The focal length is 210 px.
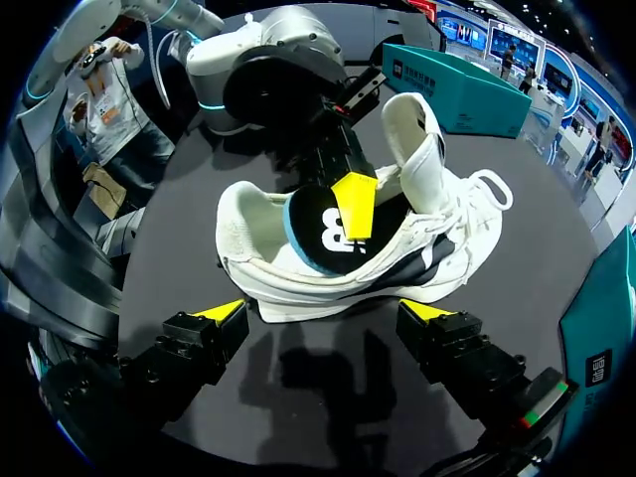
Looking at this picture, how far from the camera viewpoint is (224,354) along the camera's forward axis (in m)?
0.076

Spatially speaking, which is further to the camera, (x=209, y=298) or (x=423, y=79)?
(x=423, y=79)

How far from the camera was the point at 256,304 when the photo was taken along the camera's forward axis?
193 millimetres

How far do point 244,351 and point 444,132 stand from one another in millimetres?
492

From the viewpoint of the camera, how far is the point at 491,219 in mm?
153

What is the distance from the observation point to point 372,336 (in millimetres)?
169

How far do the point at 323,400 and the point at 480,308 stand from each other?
18.2 centimetres

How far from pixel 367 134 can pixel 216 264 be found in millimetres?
320

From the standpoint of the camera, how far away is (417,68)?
0.352m

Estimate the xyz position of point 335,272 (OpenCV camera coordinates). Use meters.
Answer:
(0.007, 0.025, 0.118)

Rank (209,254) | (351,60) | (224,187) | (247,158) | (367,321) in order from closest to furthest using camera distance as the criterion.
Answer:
(367,321) < (209,254) < (224,187) < (247,158) < (351,60)

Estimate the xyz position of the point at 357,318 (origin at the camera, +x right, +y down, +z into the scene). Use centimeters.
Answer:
(3.2, 8.3, 18.0)

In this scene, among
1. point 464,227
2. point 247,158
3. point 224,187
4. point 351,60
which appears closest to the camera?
point 464,227

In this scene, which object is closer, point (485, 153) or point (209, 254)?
point (209, 254)

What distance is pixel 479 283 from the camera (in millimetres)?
181

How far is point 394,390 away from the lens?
13.7 centimetres

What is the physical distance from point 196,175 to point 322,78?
0.301 m

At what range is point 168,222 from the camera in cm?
26.6

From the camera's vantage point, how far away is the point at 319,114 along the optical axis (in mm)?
135

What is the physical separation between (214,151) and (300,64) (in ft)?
1.048

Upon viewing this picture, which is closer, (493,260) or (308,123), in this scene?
(308,123)

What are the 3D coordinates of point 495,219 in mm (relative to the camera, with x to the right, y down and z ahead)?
(169, -9, 154)
